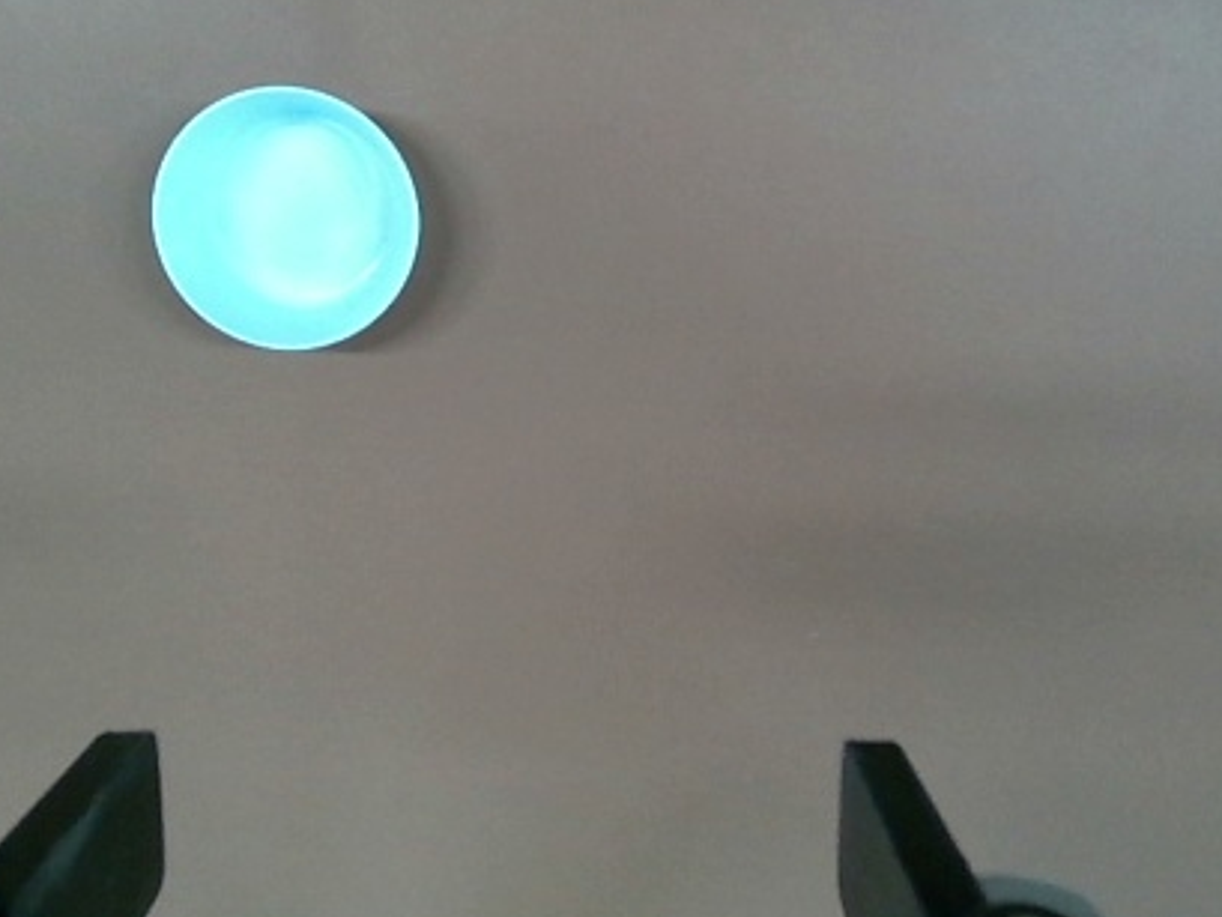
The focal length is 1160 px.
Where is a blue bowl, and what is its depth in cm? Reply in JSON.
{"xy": [291, 216], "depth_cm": 56.2}
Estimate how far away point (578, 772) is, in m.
0.624
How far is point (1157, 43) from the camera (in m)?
0.564
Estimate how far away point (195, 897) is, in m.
0.630
